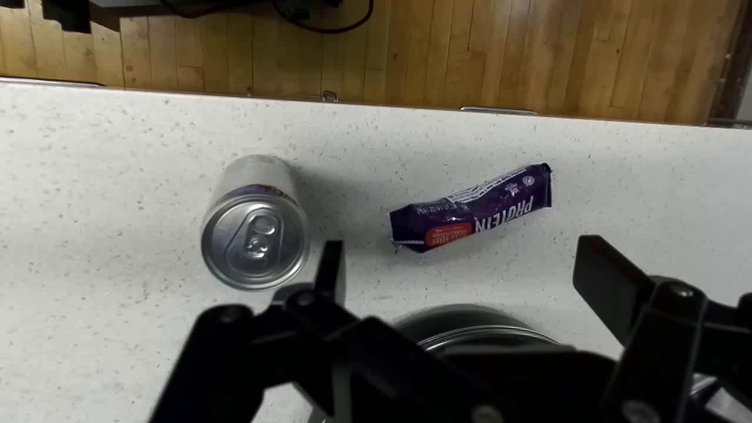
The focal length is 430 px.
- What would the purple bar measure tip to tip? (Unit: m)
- Looks like 0.140 m.
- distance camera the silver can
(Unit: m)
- It's about 0.218 m away.
